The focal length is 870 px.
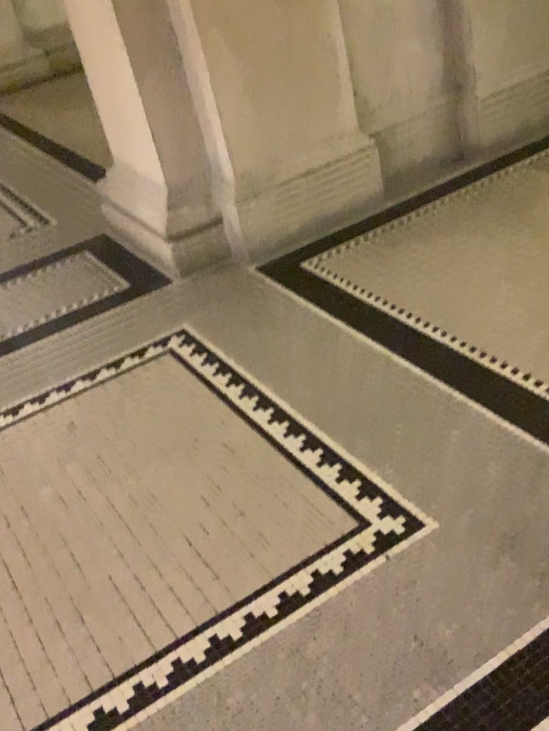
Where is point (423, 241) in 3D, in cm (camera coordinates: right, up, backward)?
(51, 43, -299)

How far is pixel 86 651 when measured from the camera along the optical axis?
175 centimetres

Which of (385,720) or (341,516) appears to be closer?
(385,720)

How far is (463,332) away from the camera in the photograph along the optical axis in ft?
8.01

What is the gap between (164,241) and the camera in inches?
125

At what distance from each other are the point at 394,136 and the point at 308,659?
2.26 m

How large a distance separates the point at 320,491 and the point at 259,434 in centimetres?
30

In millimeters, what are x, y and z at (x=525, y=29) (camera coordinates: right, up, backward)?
(986, 1324, -3353)

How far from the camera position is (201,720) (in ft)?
5.09

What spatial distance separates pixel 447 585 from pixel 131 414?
3.61ft

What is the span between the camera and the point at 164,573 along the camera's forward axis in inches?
74.1

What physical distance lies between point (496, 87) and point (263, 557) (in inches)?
91.6

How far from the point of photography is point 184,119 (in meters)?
2.94

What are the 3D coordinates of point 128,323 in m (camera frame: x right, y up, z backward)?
(-0.49, 0.14, -2.94)

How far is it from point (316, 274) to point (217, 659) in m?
1.57

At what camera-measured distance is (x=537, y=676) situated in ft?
4.84

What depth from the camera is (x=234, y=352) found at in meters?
2.62

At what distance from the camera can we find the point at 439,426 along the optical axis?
210 cm

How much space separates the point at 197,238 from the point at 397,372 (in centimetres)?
112
